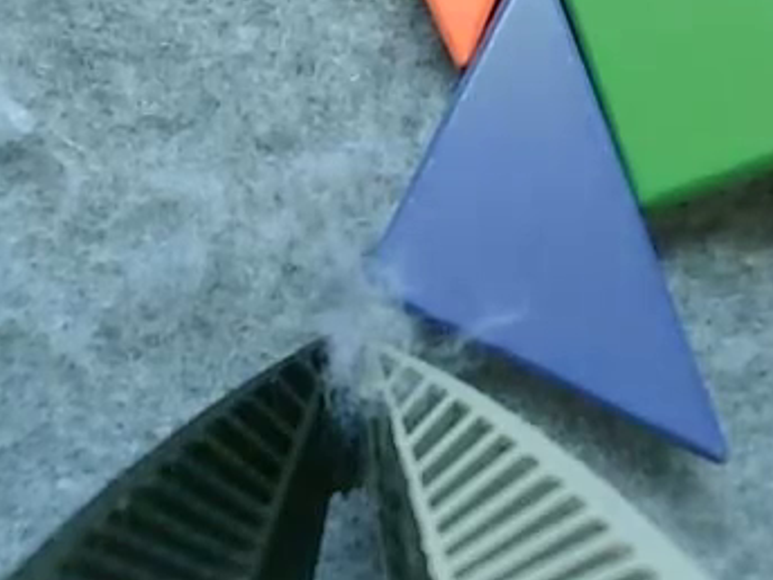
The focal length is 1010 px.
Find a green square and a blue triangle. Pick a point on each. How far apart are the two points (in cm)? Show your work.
Green square: pixel (747, 30), depth ≈ 11.4 cm
Blue triangle: pixel (517, 243), depth ≈ 12.0 cm
Difference across the image ≈ 3.5 cm
Depth difference = 12.0 - 11.4 = 0.6 cm
Total distance = sqrt(difference across the image^2 + depth difference^2) = sqrt(3.5^2 + 0.6^2) = 3.6 cm
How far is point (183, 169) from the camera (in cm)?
13.5
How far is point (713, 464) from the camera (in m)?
0.128
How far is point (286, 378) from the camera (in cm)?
11.9
